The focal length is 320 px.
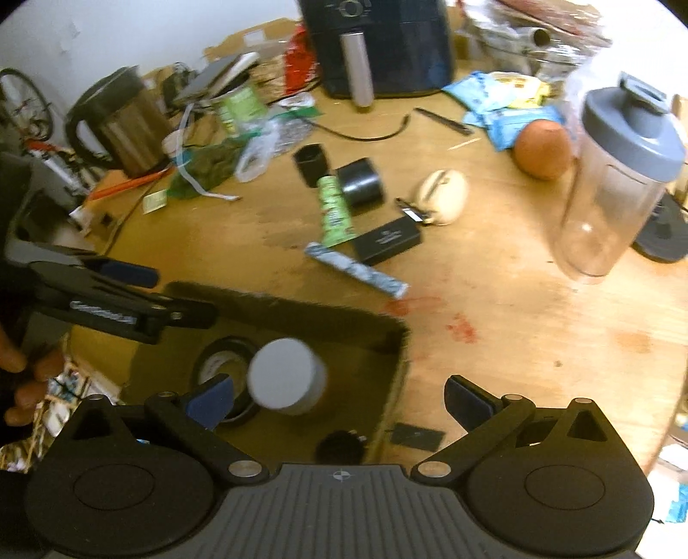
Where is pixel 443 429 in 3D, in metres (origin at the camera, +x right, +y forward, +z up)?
(0.072, 0.225, -0.096)

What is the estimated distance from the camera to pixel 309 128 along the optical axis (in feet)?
1.459

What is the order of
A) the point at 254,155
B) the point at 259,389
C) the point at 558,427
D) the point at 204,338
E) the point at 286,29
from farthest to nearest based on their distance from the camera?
1. the point at 286,29
2. the point at 254,155
3. the point at 204,338
4. the point at 259,389
5. the point at 558,427

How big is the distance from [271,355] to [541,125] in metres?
0.371

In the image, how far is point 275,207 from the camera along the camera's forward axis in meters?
0.391

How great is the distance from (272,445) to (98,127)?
666 mm

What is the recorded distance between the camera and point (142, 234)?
17.57 inches

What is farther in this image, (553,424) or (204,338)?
(204,338)

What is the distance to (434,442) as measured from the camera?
22.2 cm

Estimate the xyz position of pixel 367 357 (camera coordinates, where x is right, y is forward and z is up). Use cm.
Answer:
(1.5, 26.5, -4.5)

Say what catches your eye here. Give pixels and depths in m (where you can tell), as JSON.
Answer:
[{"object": "dark appliance", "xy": [379, 43], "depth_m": 0.370}, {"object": "clear shaker bottle", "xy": [615, 185]}, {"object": "black tape roll", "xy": [219, 361], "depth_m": 0.288}, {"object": "brown cardboard box", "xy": [301, 308], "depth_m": 0.238}, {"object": "small black knob", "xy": [340, 447], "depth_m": 0.233}, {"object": "white-lidded jar", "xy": [286, 374], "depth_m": 0.223}]

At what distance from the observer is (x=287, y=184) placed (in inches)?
16.08

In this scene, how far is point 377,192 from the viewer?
1.042ft

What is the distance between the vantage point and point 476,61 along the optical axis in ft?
1.654

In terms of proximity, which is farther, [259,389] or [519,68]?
[519,68]

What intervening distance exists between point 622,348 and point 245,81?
0.663 metres

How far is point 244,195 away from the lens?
1.376ft

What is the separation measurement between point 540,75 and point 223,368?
1.984 ft
